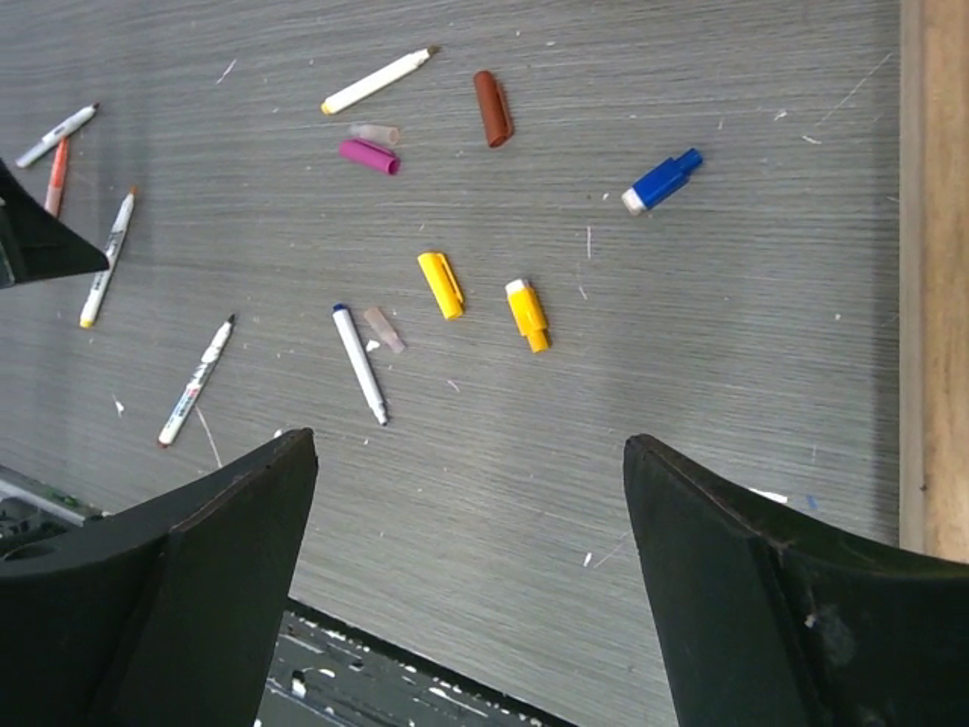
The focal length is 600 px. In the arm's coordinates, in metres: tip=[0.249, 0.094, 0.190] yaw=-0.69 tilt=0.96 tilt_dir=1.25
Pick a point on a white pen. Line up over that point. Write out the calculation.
White pen: pixel (341, 317)
Going straight down, the gripper lands at: (630, 404)
Gap right in the picture ≈ -0.184 m
Gap up in the picture ≈ 0.052 m
Picture right, in the arm's axes = (cos(yaw), sin(yaw)) = (cos(-0.69), sin(-0.69)) = (0.771, -0.637)
Picture up, in the arm's axes = (-sin(yaw), cos(yaw)) = (0.637, 0.771)
Move = gap right × picture right + gap up × picture up = -0.184 × (0.771, -0.637) + 0.052 × (0.637, 0.771) = (-0.109, 0.157) m
Target = tip + move = (0.249, 0.094) + (-0.109, 0.157) = (0.140, 0.251) m
Distance to move = √((-0.109)² + 0.157²) = 0.191 m
Lined up already (within 0.02 m)? 0.191 ≥ 0.02, so no
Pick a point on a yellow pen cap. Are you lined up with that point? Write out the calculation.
Yellow pen cap: pixel (435, 265)
Going straight down, the gripper lands at: (630, 404)
Gap right in the picture ≈ -0.112 m
Gap up in the picture ≈ 0.079 m
Picture right, in the arm's axes = (cos(yaw), sin(yaw)) = (cos(-0.69), sin(-0.69)) = (0.771, -0.637)
Picture up, in the arm's axes = (-sin(yaw), cos(yaw)) = (0.637, 0.771)
Move = gap right × picture right + gap up × picture up = -0.112 × (0.771, -0.637) + 0.079 × (0.637, 0.771) = (-0.036, 0.132) m
Target = tip + move = (0.249, 0.094) + (-0.036, 0.132) = (0.213, 0.226) m
Distance to move = √((-0.036)² + 0.132²) = 0.137 m
Lined up (within 0.02 m)? 0.137 ≥ 0.02, so no
